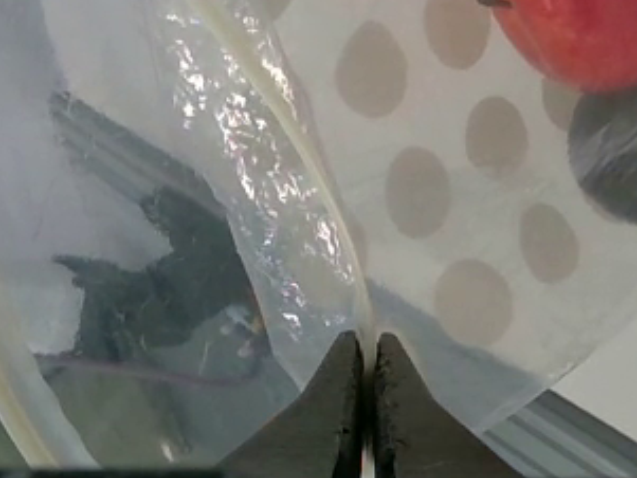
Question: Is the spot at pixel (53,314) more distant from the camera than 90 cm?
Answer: nope

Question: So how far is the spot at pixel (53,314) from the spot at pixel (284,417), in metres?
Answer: My estimate is 0.517 m.

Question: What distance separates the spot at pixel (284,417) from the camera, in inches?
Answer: Somewhere near 3.9 in.

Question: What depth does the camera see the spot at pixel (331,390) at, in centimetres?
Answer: 11.1 cm, roughly.

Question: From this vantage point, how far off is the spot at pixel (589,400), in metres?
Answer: Somewhere near 0.425 m.

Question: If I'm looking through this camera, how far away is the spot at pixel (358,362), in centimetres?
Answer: Around 12.5 cm.

